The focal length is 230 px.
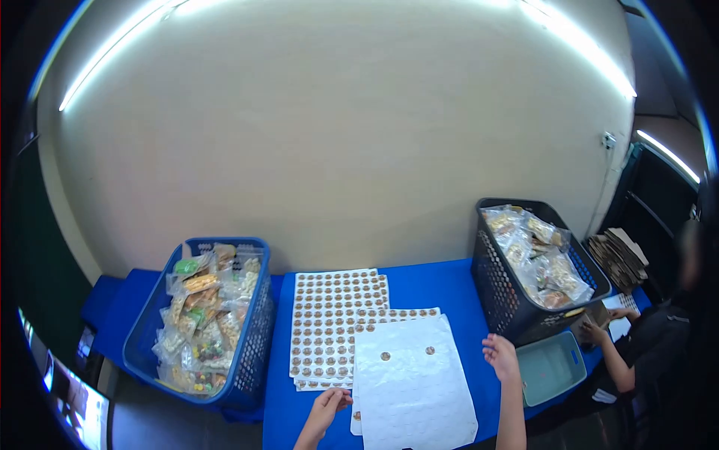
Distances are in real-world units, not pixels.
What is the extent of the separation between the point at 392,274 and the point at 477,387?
0.60 metres

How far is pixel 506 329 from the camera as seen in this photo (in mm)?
581

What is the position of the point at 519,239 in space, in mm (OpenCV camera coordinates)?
(573, 41, 705)

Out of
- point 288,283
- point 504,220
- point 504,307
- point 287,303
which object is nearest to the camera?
point 504,307

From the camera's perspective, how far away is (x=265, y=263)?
0.65 metres

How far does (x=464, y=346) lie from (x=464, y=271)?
0.38 m

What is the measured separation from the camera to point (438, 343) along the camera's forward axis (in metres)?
0.71

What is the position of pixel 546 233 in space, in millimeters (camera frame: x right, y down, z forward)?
(731, 22, 701)

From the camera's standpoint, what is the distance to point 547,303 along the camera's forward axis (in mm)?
527

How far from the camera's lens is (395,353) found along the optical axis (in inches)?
27.17

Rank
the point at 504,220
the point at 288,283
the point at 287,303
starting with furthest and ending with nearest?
the point at 288,283, the point at 287,303, the point at 504,220

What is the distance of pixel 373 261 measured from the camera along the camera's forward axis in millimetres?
1003

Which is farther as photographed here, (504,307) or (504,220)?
(504,220)

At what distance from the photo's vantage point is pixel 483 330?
0.76m

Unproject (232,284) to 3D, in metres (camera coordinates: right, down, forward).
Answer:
(-0.427, 0.182, 0.645)

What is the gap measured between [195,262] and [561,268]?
1305 mm

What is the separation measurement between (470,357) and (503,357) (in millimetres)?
339

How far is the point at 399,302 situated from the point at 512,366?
0.55 m

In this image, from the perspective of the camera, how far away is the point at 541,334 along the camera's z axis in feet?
1.73

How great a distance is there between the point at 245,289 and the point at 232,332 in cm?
15.1

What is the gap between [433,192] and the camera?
0.83 m
